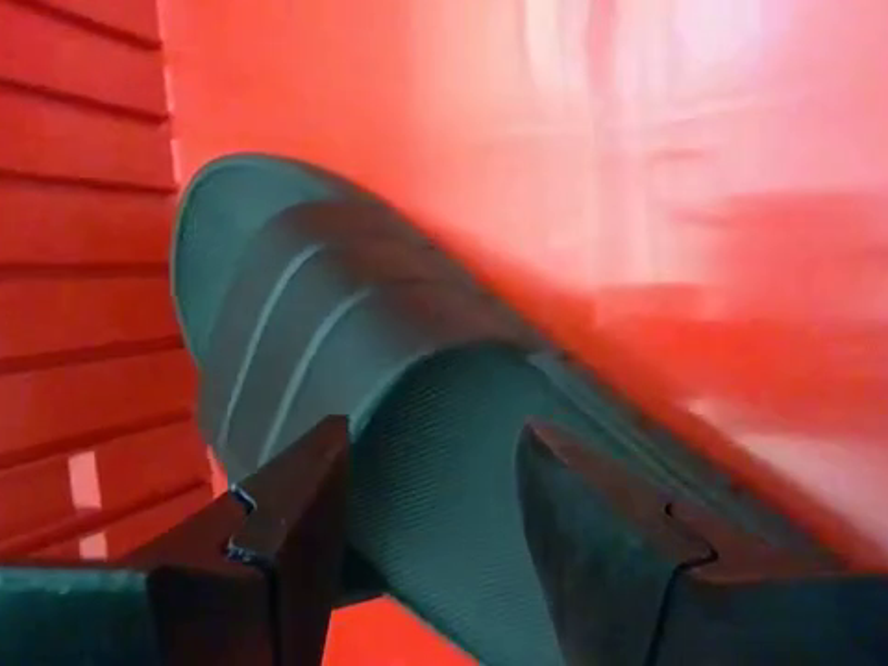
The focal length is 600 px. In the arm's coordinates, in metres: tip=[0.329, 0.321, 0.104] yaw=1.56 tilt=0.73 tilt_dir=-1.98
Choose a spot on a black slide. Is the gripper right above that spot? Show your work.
Black slide: pixel (376, 387)
Where the gripper would land: (568, 397)
Gap right in the image ≈ -0.034 m
Gap up in the image ≈ 0.005 m
Image right, in the arm's axes = (cos(yaw), sin(yaw)) = (cos(1.56), sin(1.56)) = (0.011, 1.000)
Image up, in the arm's axes = (-sin(yaw), cos(yaw)) = (-1.000, 0.011)
Move = gap right × image right + gap up × image up = -0.034 × (0.011, 1.000) + 0.005 × (-1.000, 0.011) = (-0.005, -0.034) m
Goal = tip + move = (0.329, 0.321) + (-0.005, -0.034) = (0.324, 0.287) m
Length of the move = √((-0.005)² + (-0.034)²) = 0.034 m
Lined up (within 0.02 m)? 0.034 ≥ 0.02, so no
